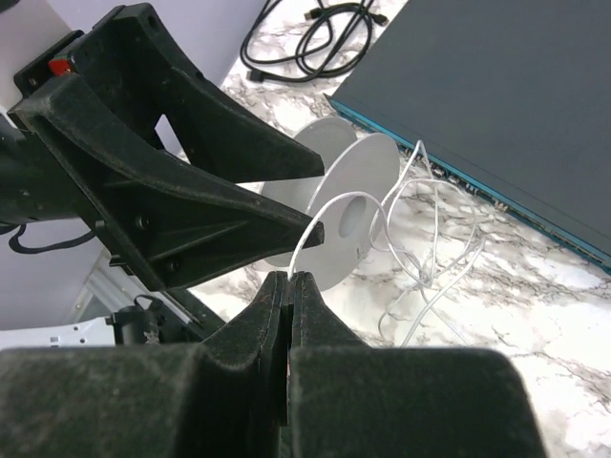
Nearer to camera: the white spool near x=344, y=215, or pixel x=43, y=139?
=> Closer: pixel x=43, y=139
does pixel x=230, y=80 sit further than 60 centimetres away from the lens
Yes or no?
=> Yes
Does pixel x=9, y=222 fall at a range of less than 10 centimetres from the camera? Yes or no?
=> No
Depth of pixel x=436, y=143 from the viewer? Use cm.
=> 48.2 centimetres, roughly.
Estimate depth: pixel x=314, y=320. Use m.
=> Depth: 0.092 metres.
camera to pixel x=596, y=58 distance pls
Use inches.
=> Depth: 16.9 inches.
